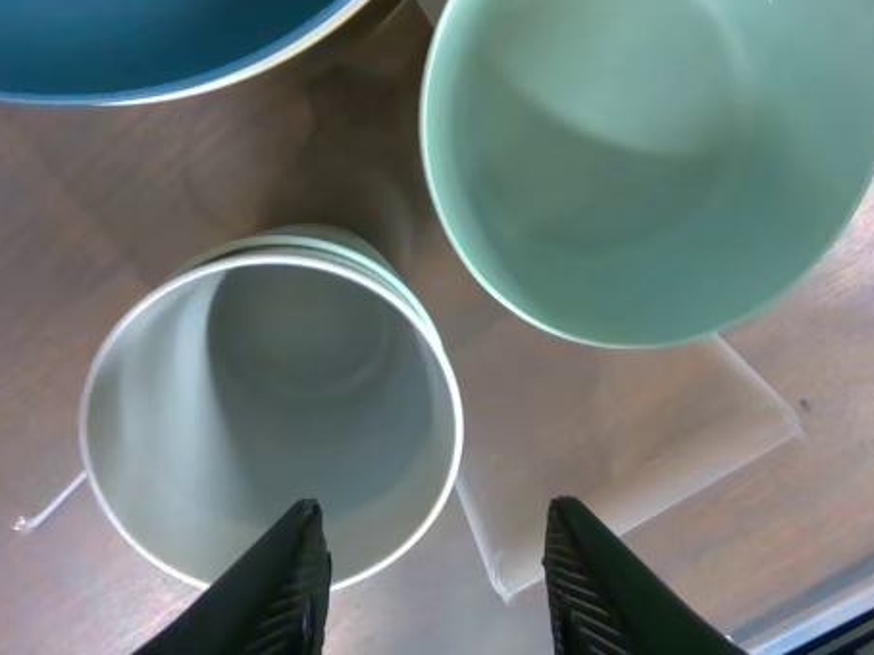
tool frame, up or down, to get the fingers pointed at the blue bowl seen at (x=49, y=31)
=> up
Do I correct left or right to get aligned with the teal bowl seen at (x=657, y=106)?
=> right
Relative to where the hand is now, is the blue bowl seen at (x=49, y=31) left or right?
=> left
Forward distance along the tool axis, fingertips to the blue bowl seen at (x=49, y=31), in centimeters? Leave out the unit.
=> 10
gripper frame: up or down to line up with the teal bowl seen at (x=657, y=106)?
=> up
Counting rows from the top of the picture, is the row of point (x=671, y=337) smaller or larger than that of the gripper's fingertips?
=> Smaller.
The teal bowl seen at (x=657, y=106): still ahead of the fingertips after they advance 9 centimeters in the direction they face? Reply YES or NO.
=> YES.
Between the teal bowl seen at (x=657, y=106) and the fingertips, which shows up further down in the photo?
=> The fingertips.
